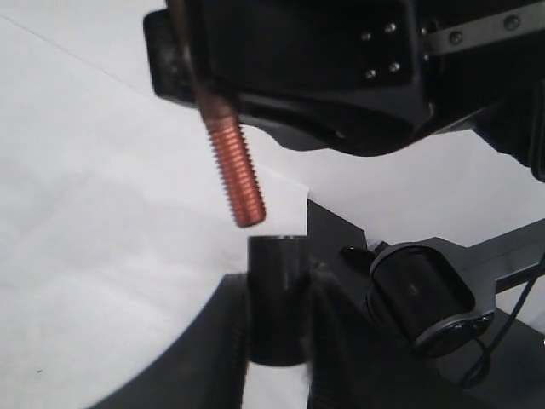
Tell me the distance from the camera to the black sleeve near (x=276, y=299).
4.1 inches
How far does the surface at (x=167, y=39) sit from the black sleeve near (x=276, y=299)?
2.9 inches
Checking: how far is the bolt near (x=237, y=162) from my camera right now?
4.5 inches
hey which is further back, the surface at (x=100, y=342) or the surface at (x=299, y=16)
The surface at (x=100, y=342)
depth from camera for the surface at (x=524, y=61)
4.7 inches
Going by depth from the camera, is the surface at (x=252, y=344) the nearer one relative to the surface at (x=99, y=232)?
Yes
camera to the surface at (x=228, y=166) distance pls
4.5 inches
